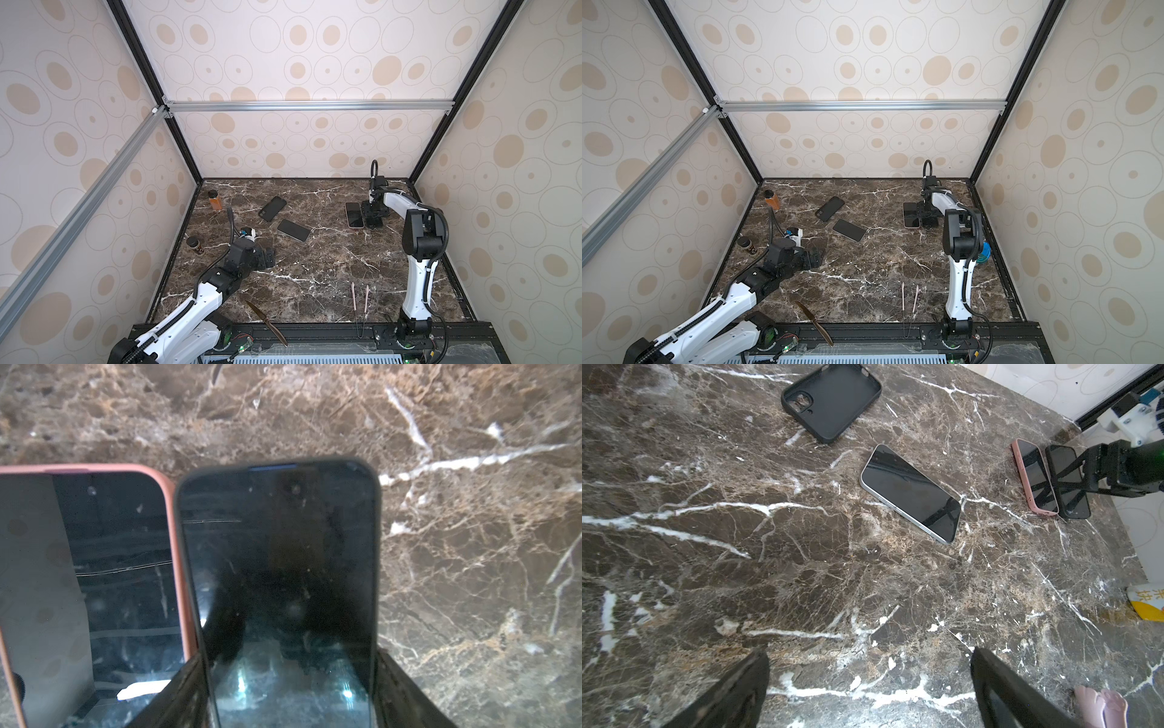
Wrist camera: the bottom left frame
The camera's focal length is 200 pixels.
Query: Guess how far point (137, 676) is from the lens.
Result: Approximately 9 cm.
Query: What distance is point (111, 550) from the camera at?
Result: Approximately 8 cm.
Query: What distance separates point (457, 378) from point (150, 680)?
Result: Approximately 20 cm.
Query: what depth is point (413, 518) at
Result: Approximately 11 cm.
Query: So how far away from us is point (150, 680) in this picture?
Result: Approximately 9 cm.
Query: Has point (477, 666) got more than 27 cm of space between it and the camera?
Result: No.
